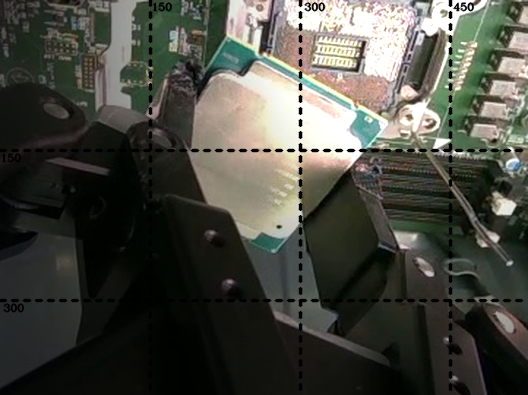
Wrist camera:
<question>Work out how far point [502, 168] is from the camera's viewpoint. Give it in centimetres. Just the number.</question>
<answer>26.9</answer>
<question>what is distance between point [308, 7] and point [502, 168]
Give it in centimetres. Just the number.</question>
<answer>11.8</answer>
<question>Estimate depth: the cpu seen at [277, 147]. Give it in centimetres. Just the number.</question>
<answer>14.2</answer>
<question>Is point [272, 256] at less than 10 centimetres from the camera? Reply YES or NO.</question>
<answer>NO</answer>
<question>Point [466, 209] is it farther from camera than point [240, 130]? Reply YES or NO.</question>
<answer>YES</answer>
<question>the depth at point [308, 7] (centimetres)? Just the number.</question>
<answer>22.2</answer>
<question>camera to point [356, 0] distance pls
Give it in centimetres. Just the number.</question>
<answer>22.1</answer>
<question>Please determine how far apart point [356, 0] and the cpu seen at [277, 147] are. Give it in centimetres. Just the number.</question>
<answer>10.6</answer>
